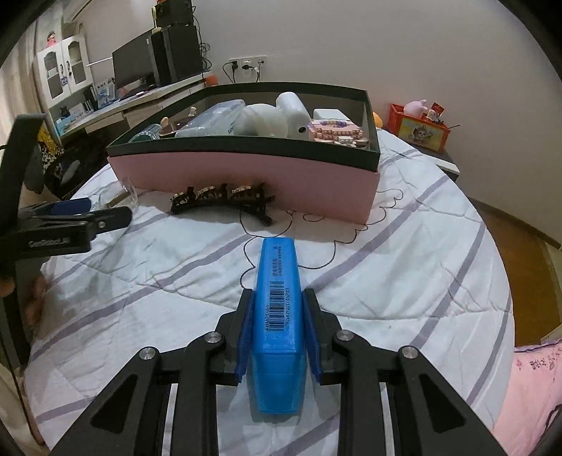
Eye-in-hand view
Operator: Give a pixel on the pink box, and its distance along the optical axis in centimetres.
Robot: <245, 180>, 16.0 cm
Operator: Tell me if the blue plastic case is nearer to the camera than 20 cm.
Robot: Yep
